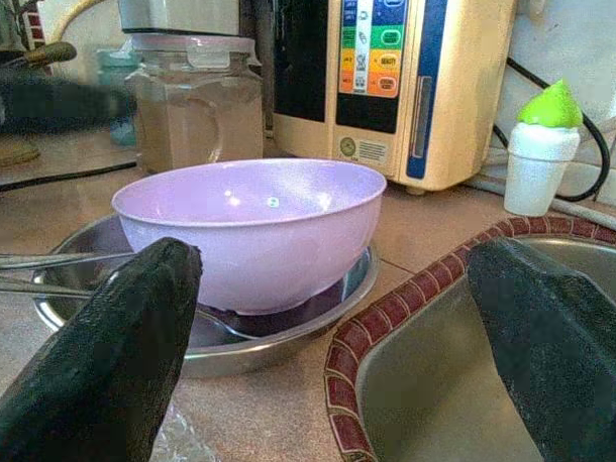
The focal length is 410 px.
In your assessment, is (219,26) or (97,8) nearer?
(219,26)

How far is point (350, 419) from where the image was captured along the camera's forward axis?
0.173m

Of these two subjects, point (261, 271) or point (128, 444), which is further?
point (261, 271)

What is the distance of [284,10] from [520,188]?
0.302 metres

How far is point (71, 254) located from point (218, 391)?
4.18 inches

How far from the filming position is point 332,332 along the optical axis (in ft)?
0.715

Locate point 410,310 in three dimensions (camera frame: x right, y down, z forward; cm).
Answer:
(6.4, 4.9, 25.3)

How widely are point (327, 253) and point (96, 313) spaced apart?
12.8 cm

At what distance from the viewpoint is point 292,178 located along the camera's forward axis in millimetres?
277

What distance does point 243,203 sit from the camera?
27.5cm

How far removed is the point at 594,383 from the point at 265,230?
0.398 feet

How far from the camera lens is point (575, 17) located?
0.395 metres

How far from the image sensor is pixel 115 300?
6.6 centimetres

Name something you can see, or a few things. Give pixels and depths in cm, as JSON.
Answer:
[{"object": "steel plate", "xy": [218, 336], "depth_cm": 20.3}]

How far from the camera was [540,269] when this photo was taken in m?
0.077

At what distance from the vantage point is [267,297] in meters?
0.192

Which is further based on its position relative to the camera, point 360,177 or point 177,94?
point 177,94

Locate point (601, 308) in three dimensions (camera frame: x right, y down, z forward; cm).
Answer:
(4.8, 1.3, 6.7)
